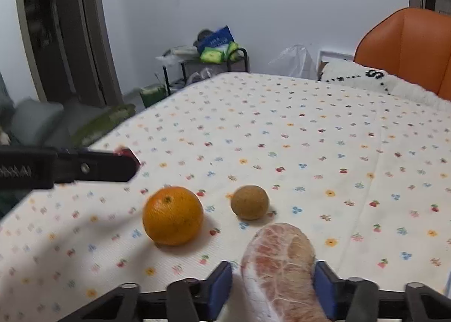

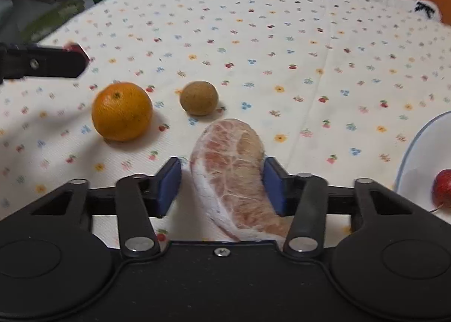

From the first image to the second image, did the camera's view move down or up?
Down.
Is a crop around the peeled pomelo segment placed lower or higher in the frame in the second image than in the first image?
Higher.
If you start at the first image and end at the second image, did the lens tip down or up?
Down.
